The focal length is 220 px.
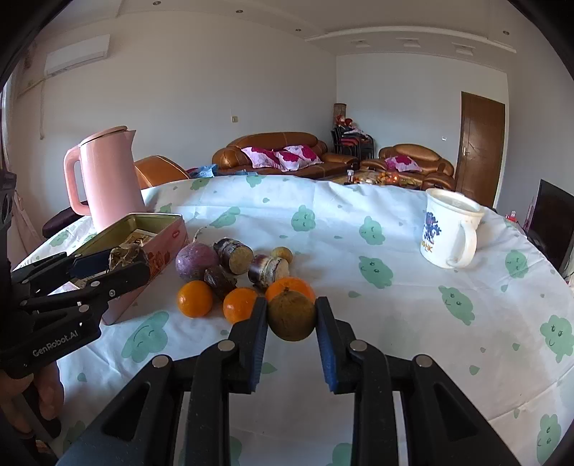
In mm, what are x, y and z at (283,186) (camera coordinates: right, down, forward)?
(-13, -118, 420)

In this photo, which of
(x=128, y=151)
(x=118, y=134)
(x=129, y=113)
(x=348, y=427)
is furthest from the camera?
(x=129, y=113)

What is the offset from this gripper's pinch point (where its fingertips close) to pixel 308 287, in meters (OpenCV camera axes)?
(0.016, 0.000, 0.069)

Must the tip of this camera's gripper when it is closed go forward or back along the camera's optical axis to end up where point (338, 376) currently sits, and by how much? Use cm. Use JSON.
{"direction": "back", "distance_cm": 6.6}

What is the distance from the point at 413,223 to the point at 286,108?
3.543 metres

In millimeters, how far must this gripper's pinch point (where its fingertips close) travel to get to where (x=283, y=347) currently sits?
67

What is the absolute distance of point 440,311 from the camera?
0.641 feet

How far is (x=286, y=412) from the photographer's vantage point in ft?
0.405

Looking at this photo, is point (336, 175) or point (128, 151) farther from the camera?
point (336, 175)

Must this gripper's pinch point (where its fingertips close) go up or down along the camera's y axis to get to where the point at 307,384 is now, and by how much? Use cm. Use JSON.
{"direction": "down", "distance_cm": 6.8}

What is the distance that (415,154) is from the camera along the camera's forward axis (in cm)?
296.2

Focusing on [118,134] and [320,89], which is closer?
[118,134]

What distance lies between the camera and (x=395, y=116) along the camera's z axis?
3.227m

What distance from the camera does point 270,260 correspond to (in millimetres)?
231

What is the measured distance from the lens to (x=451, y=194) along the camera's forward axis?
0.270 m

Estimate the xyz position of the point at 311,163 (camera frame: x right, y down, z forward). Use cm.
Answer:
(30.3, -114.6, 286.8)

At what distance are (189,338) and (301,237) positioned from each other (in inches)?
8.70

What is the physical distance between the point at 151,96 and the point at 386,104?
3.861m

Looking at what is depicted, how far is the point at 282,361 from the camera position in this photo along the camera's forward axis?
162mm

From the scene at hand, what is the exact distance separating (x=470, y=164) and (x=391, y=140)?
1579 mm

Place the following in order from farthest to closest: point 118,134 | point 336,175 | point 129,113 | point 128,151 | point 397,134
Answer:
point 397,134, point 336,175, point 129,113, point 128,151, point 118,134

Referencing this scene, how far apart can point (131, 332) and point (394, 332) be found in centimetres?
26.4

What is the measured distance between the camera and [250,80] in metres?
2.467

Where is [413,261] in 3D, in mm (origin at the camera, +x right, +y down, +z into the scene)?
(179, 21, 282)

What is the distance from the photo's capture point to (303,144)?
10.350 ft

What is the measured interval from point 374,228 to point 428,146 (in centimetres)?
397.8

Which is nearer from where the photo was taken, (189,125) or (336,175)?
(189,125)
